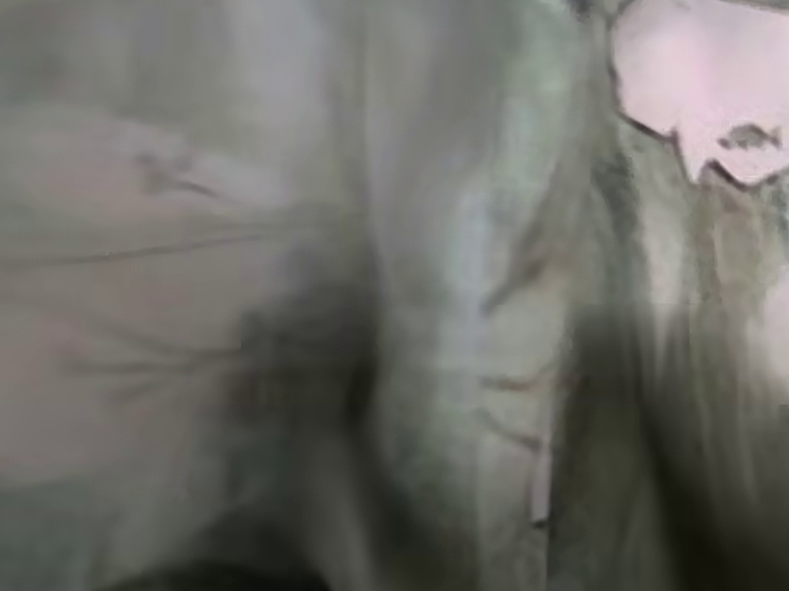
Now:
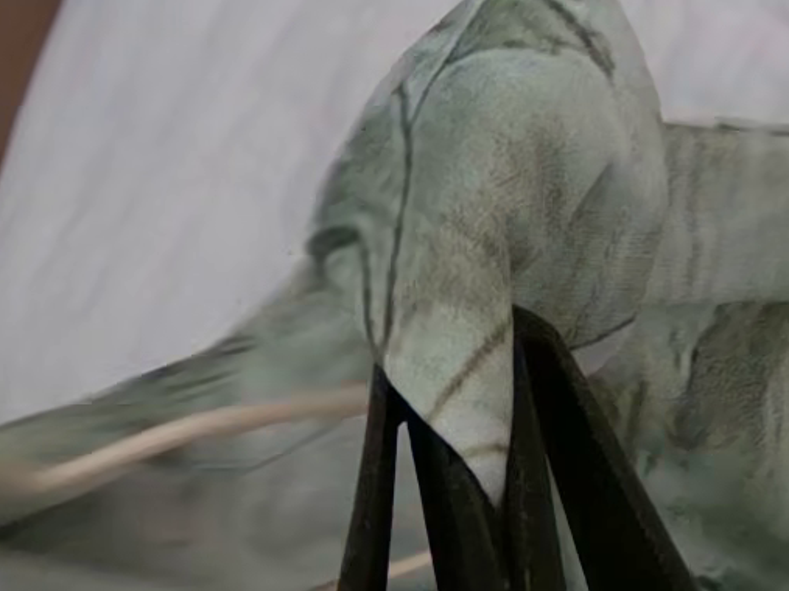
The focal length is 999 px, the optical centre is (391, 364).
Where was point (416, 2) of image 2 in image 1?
out of view
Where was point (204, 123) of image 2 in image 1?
out of view
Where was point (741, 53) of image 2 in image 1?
out of view
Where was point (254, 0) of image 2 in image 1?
out of view
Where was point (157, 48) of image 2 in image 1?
out of view
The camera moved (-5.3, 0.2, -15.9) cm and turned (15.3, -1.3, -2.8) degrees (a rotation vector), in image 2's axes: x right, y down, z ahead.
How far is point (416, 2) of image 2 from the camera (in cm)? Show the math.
Same point in image 1: out of view, so can't triangulate
Depth by eye ~ 55.7 cm
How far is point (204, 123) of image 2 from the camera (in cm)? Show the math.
Same point in image 1: out of view, so can't triangulate
Depth by eye ~ 66.3 cm
